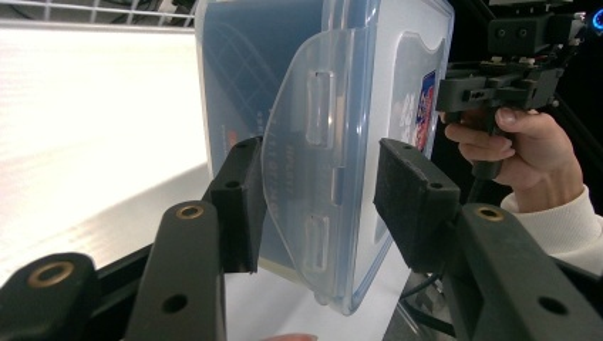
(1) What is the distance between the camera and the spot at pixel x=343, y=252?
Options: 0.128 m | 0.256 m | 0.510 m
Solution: 0.128 m
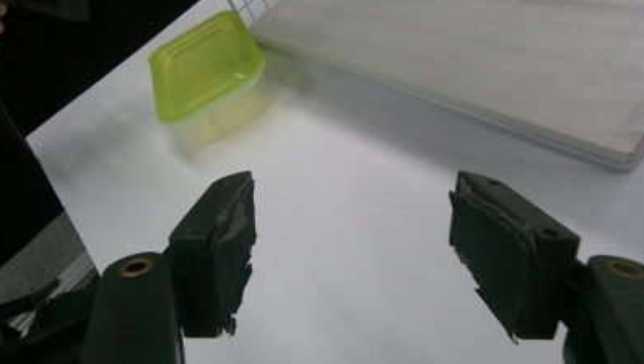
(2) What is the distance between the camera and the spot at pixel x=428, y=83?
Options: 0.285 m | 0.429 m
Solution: 0.285 m
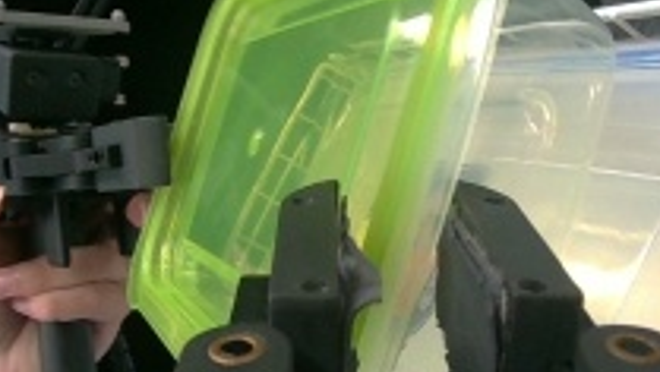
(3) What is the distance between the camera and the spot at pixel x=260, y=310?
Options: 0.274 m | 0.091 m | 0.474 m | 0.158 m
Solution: 0.091 m
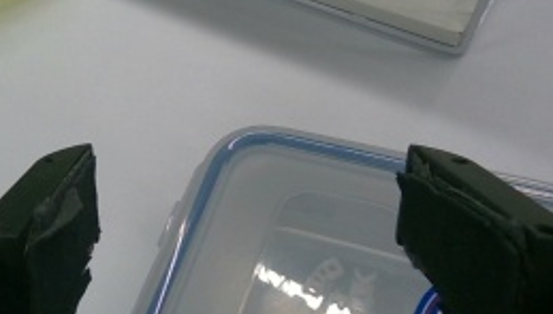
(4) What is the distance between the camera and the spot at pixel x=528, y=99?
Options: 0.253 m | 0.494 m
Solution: 0.253 m
